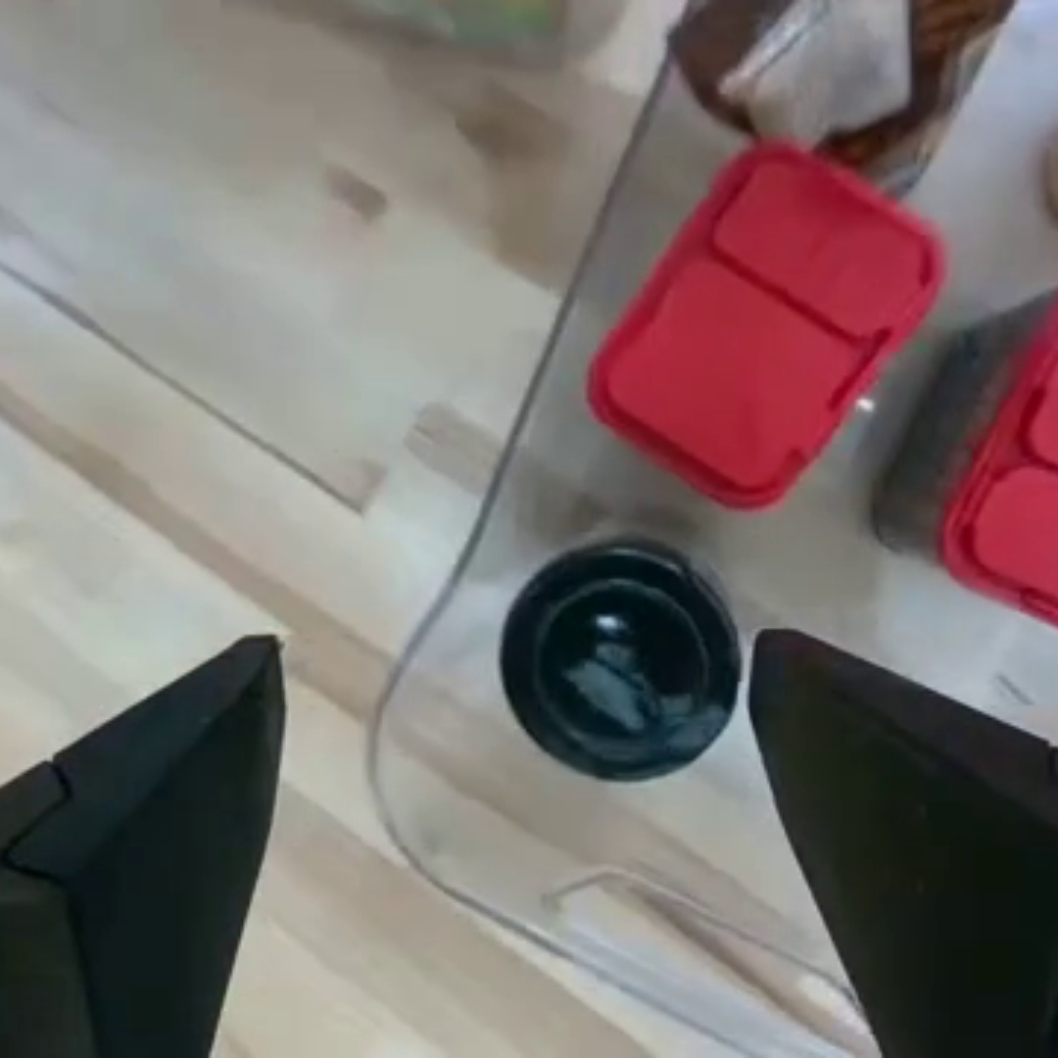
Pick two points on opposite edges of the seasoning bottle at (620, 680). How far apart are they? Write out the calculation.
Actual size ≈ 4.3 cm
Edge pixels: (620, 542), (620, 780)
Size in pixels = 780 - 542 = 238 px
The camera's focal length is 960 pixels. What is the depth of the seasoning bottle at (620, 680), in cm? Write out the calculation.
Distance from the camera = focal length · actual size / size in pixels = 960 · 4.3 / 238 = 17.3 cm
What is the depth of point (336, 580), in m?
0.302
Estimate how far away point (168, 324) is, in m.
0.310
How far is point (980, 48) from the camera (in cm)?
19.7
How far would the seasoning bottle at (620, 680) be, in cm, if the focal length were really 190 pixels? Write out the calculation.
Distance from the camera = focal length · actual size / size in pixels = 190 · 4.3 / 238 = 3.4 cm
